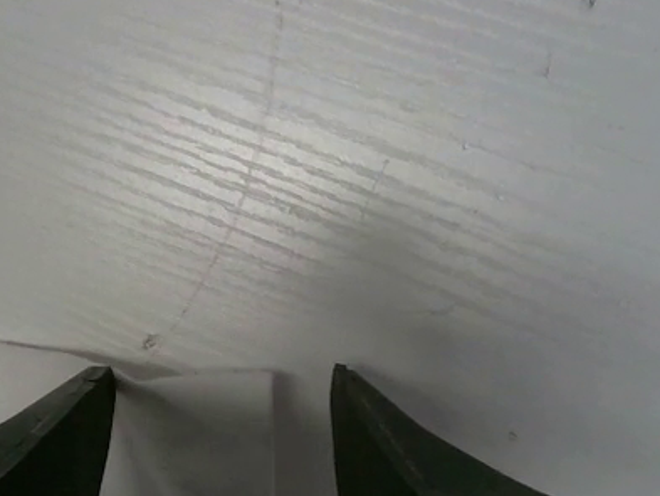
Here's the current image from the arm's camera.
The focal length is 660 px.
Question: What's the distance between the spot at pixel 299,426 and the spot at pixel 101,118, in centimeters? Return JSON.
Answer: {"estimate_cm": 9.2}

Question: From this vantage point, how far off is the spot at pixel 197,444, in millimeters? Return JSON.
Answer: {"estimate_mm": 162}

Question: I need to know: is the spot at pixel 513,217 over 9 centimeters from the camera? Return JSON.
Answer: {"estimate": true}

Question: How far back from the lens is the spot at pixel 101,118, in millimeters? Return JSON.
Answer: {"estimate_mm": 164}

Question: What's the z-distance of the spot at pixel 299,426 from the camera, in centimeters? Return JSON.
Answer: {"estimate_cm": 16.2}

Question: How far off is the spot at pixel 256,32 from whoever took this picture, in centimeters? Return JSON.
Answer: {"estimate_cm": 16.3}

